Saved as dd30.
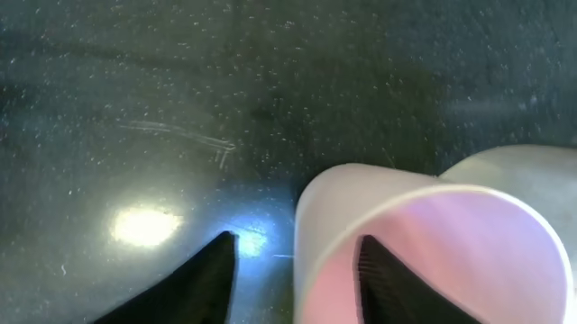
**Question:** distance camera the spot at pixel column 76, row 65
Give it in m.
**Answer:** 0.128

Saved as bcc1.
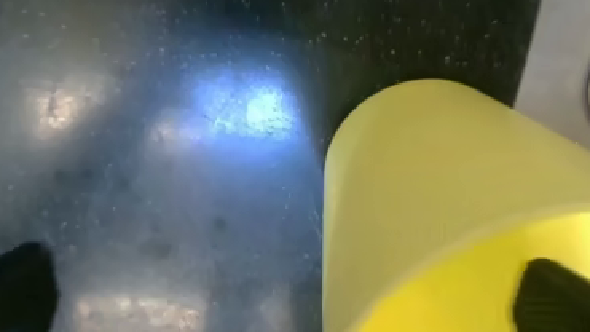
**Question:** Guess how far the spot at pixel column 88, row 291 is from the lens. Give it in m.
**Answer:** 0.173

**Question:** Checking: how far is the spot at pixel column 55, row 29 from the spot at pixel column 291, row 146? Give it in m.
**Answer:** 0.075

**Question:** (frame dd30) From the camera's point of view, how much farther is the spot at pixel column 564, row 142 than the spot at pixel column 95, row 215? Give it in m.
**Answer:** 0.024

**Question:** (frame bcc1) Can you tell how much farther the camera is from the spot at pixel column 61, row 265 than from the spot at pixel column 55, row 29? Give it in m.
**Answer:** 0.034

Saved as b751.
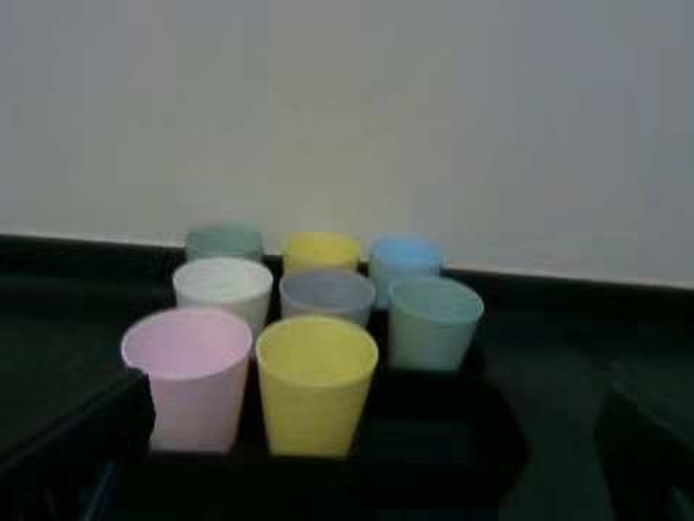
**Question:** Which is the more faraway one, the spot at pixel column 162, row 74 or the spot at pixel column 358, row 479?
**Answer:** spot at pixel column 162, row 74

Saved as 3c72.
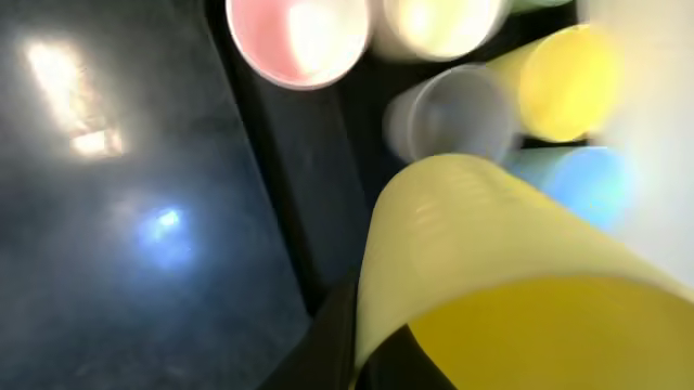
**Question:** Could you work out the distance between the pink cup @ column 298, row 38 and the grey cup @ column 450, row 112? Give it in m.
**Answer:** 0.121

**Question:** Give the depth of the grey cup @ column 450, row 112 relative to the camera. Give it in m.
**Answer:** 0.257

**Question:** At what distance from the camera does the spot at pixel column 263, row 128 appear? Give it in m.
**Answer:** 0.281

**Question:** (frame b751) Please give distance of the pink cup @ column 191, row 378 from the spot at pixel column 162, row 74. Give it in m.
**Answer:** 0.310

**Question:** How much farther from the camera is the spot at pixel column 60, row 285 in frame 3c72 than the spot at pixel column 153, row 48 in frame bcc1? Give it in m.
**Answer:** 0.118

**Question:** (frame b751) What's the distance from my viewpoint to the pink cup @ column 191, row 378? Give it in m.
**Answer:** 0.259

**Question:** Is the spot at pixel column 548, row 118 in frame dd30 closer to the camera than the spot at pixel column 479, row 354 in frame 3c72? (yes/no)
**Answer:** no

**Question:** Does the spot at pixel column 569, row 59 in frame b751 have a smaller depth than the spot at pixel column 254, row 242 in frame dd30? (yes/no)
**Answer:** no

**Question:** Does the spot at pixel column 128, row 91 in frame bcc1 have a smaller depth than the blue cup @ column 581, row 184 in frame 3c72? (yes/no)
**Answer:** yes

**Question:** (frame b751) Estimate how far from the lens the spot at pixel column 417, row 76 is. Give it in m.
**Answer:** 0.445

